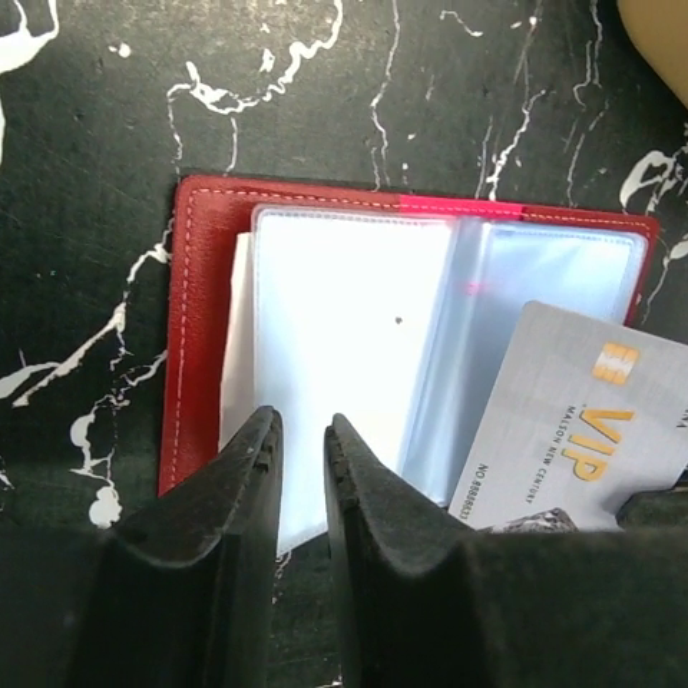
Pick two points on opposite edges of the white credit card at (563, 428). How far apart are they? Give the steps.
Real size ~ 5.3 cm
Endpoints: (490, 401), (681, 471)
Size in the image = sqrt((681 - 490)**2 + (471 - 401)**2) = 203 px
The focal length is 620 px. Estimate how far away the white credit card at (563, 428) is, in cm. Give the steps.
Depth = focal length * real size / size in the image = 620 * 5.3 / 203 = 16.2 cm
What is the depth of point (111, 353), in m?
0.156
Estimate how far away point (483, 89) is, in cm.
16.5
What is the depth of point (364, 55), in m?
0.150
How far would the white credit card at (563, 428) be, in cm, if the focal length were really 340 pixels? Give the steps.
Depth = focal length * real size / size in the image = 340 * 5.3 / 203 = 8.9 cm
